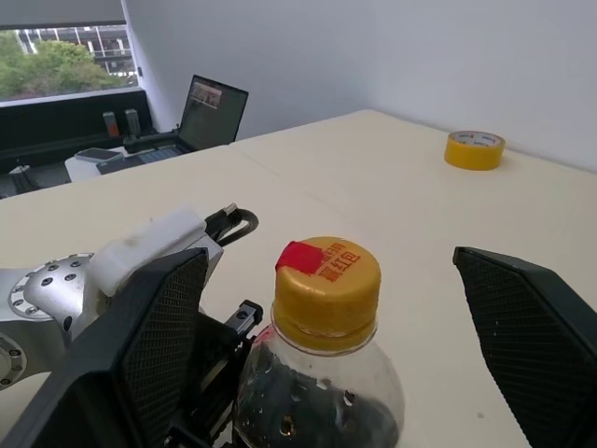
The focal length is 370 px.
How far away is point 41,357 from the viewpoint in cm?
20.3

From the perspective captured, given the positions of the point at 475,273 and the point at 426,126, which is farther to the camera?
the point at 426,126

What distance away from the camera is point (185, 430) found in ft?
0.504

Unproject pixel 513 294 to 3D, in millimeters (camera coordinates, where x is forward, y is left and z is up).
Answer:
(78, -47, -15)

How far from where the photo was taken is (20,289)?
20.6 centimetres

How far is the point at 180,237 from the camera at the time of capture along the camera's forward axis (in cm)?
14.2

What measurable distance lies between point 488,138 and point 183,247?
0.617 meters

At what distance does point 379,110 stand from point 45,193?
73.0 centimetres

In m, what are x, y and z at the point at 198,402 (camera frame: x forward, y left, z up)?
(0.159, 0.041, -0.077)

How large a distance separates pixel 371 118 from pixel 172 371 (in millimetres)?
854

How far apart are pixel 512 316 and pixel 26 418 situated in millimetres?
89

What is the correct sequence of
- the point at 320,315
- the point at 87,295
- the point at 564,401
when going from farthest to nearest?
the point at 87,295 → the point at 320,315 → the point at 564,401

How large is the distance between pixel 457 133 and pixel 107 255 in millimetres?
644

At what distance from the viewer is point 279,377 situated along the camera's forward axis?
112 millimetres

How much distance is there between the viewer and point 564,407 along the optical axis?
0.064 metres

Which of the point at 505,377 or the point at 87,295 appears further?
the point at 87,295

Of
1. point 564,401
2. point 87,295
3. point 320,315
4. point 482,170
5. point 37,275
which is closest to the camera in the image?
point 564,401

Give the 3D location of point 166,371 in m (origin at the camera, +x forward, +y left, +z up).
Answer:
(0.073, 0.025, -0.029)

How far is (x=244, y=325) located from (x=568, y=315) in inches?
6.23

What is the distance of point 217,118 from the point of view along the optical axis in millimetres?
995

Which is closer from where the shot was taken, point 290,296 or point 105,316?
point 105,316

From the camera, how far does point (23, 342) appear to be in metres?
0.196

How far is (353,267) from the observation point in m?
0.097
